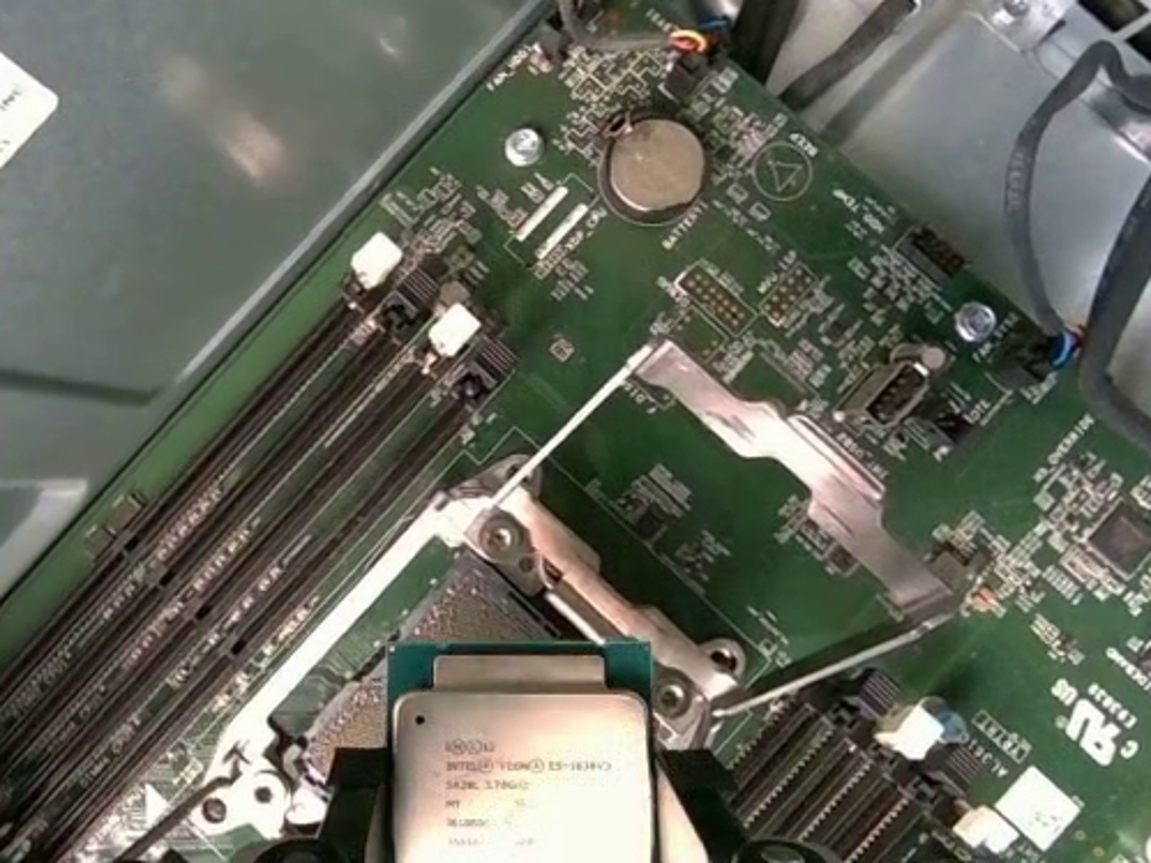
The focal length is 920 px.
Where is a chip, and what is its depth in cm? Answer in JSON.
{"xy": [1124, 536], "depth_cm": 18.5}
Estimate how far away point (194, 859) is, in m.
0.188
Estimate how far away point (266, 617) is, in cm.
18.6
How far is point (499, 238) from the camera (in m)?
0.194
